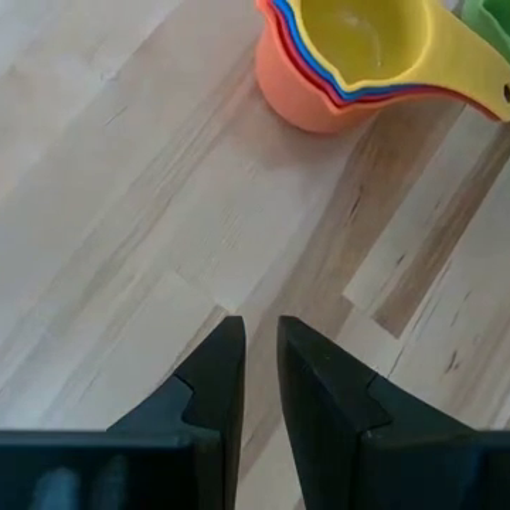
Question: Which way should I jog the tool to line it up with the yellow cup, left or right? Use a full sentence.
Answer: For alignment with the yellow cup, the direction of travel is right.

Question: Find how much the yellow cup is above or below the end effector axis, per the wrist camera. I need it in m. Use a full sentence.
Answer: According to the wrist camera, the yellow cup sits relative to the claw's center line at 0.081 m up.

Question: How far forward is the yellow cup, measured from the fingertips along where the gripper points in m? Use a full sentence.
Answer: The approach depth from the fingertips to the yellow cup is about 0.176 m.

